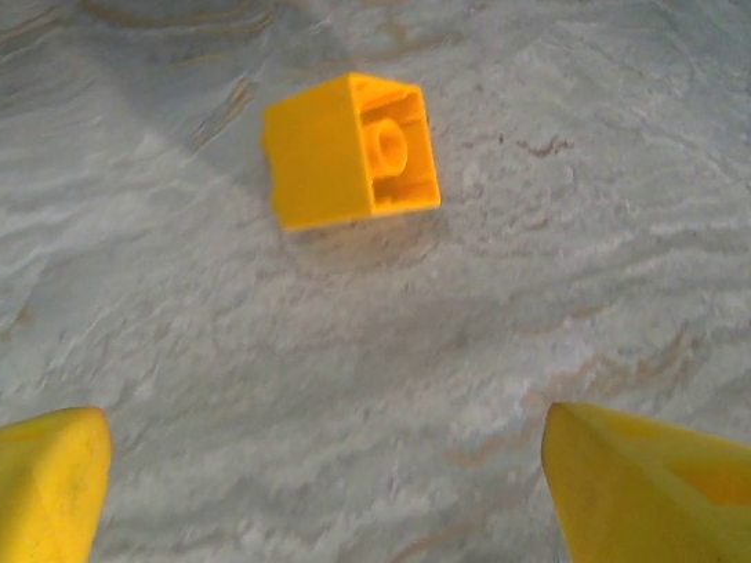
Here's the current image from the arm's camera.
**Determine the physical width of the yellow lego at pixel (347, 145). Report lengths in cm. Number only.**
4.1

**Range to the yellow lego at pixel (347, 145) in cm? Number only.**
11.9

